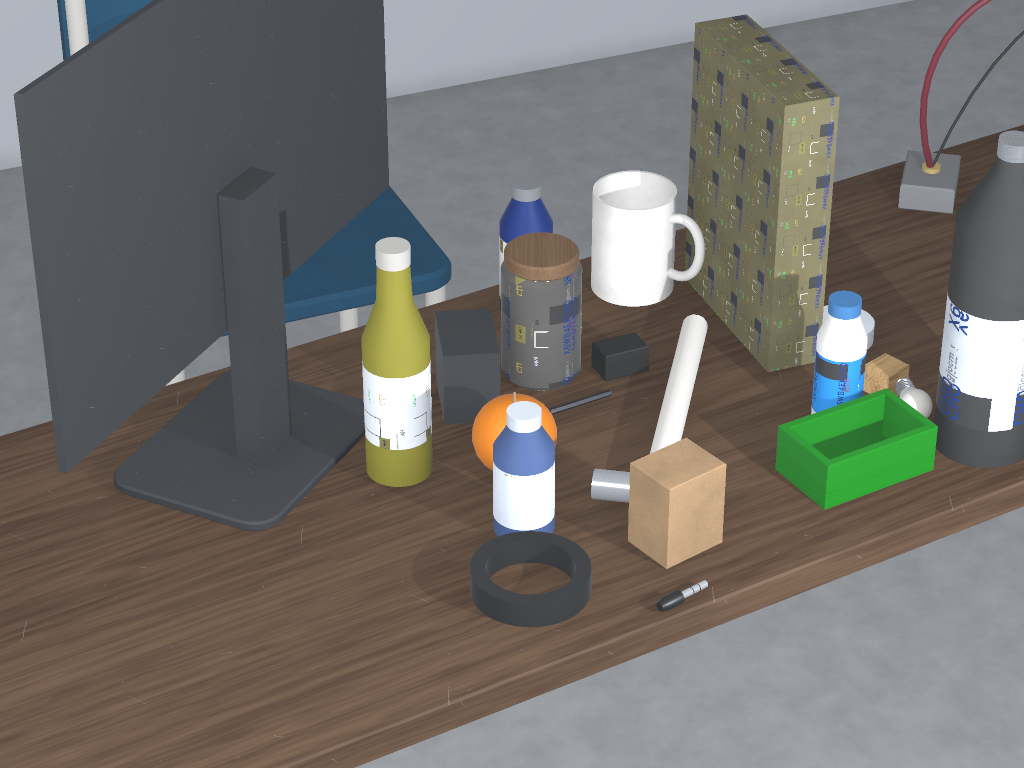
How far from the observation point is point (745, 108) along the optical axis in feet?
7.660

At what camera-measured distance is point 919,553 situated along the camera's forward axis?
3676 mm

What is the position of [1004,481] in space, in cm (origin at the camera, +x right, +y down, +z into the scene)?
(44.2, 8.8, 225.2)

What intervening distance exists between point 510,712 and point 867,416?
1206 millimetres

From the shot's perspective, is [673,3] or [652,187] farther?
[673,3]

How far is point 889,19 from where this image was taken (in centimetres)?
526.2

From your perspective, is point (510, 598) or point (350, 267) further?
point (350, 267)

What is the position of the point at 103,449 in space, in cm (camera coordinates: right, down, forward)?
(-37.4, 6.0, 229.7)

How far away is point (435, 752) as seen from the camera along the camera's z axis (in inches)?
130.17

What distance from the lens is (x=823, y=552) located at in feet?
7.094

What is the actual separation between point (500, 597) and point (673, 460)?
0.195 meters

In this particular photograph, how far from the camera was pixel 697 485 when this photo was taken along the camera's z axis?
6.947 ft

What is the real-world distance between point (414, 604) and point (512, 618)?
87 millimetres

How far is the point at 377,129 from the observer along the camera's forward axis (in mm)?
2369

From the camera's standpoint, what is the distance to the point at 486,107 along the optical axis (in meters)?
4.914

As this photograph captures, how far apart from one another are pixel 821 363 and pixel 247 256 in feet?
1.762

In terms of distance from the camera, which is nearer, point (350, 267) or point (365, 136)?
point (365, 136)

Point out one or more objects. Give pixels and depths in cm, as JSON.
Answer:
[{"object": "mug", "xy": [638, 238], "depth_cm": 247.0}, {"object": "jar", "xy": [541, 311], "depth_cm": 232.6}]
